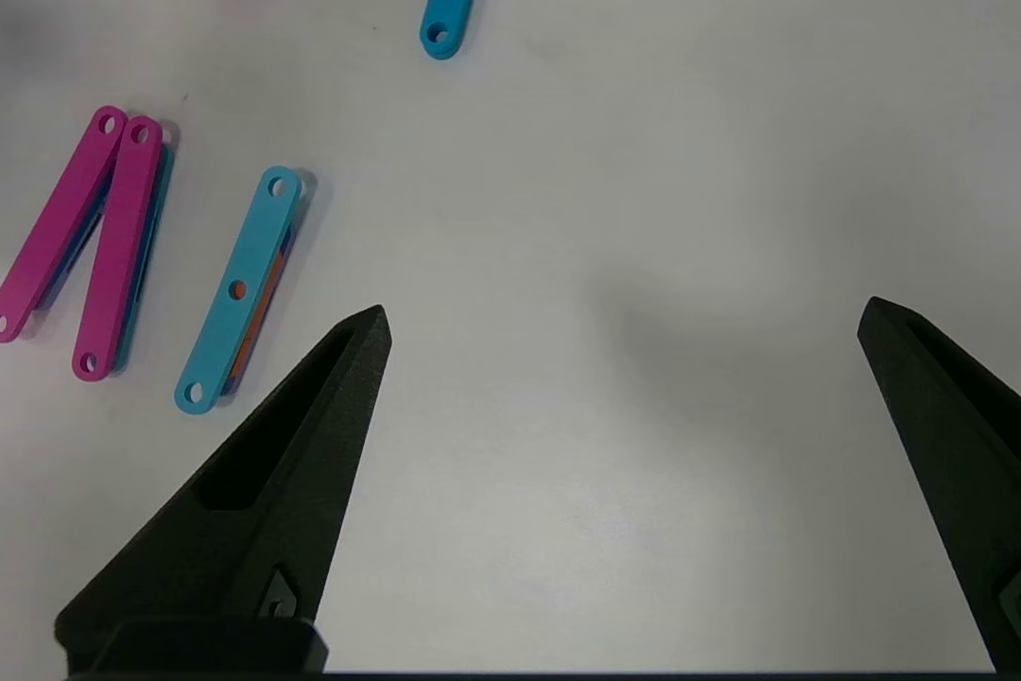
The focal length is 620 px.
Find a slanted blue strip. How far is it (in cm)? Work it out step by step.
Position in the image: (272, 209)
Edge pixels: (190, 412), (289, 168)
Size in pixels = √((289 − 190)² + (412 − 168)²) = 263 px
Actual size ≈ 11.7 cm
Distance from the camera = focal length × actual size ÷ size in pixels = 620 × 11.7 ÷ 263 = 27.6 cm
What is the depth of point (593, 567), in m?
0.247
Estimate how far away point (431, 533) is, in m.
0.261
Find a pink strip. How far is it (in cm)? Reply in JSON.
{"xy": [92, 162], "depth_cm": 29.7}
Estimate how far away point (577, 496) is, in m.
0.251
